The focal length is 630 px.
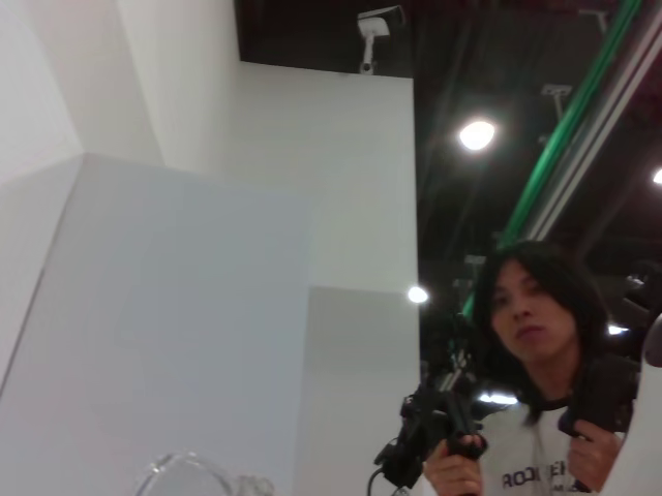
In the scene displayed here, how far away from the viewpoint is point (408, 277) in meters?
2.093

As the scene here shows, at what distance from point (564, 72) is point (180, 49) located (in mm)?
2774

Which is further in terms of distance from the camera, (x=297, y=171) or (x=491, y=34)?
(x=491, y=34)

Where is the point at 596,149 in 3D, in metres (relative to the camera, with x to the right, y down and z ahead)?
(1.281, -0.482, 2.996)

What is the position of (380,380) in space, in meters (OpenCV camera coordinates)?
(0.170, 0.394, 1.915)

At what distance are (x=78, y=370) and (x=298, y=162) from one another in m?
1.594

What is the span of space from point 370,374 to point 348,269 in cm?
37.2

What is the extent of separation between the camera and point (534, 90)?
3856mm

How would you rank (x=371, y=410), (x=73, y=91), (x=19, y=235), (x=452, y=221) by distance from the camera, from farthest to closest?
(x=452, y=221) → (x=371, y=410) → (x=73, y=91) → (x=19, y=235)

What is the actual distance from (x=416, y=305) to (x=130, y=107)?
1096 mm

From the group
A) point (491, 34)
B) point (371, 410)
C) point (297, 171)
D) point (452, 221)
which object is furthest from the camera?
point (452, 221)

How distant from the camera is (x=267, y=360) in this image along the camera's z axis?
901 millimetres

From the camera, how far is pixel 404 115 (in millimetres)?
2491

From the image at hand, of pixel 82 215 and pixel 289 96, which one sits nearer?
pixel 82 215

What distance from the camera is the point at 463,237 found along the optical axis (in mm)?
4861

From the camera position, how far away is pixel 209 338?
2.968ft

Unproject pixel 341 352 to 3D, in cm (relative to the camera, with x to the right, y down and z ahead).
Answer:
(5.5, 31.7, 195.8)

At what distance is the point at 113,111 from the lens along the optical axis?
127.7 centimetres

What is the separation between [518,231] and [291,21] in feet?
6.032

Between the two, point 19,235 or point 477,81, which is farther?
point 477,81

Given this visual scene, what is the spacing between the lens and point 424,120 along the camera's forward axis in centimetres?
405.8

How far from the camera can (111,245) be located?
3.147 ft

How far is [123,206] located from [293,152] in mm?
1422
